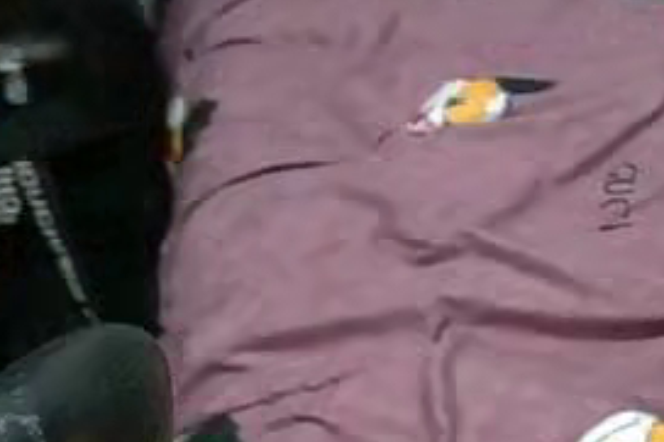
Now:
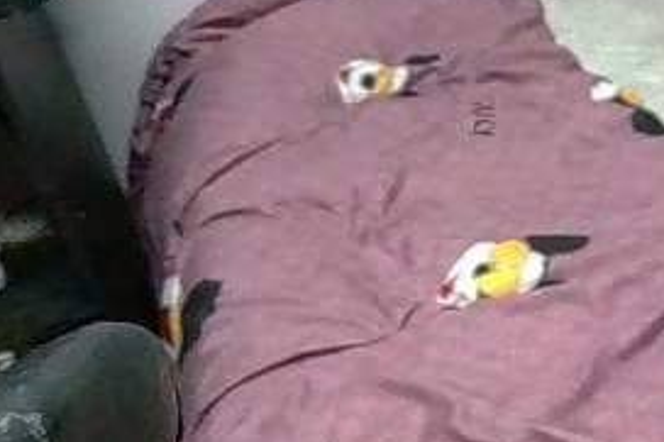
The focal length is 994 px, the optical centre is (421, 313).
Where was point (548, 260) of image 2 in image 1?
[512, 97]
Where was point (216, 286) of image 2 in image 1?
[213, 105]
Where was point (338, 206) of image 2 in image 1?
[334, 42]
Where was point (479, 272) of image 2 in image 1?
[449, 104]
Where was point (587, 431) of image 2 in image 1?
[511, 236]
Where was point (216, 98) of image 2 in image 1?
out of view
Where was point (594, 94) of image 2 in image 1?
out of view
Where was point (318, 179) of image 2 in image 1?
[320, 16]
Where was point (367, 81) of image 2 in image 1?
out of view
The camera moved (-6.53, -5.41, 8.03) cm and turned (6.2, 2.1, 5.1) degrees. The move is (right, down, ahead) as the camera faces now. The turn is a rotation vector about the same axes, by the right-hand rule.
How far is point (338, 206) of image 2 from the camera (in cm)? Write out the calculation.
Match in image 1: (334, 42)
Lens distortion: small
Corrected for the turn = (334, 42) rotated by (-6.2, -2.1, -5.1) degrees = (281, 164)
Shift in x = 281 - 338 = -57 px
Pixels from centre = 281 - 421 = -140 px
Depth = (focal length * move right - pixels from centre * move ahead) / shift = (994 * (-6.53) - (-140) * 8.03) / (-57) = (-6490.82 - (-1124.2)) / (-57) = -5366.62 / (-57) = 94.2 cm
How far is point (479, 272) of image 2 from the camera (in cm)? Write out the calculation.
Match in image 1: (449, 104)
Lens distortion: small
Corrected for the turn = (449, 104) rotated by (-6.2, -2.1, -5.1) degrees = (399, 214)
Shift in x = 399 - 479 = -80 px
Pixels from centre = 399 - 421 = -22 px
Depth = (focal length * move right - pixels from centre * move ahead) / shift = (994 * (-6.53) - (-22) * 8.03) / (-80) = (-6490.82 - (-176.66)) / (-80) = -6314.16 / (-80) = 78.9 cm
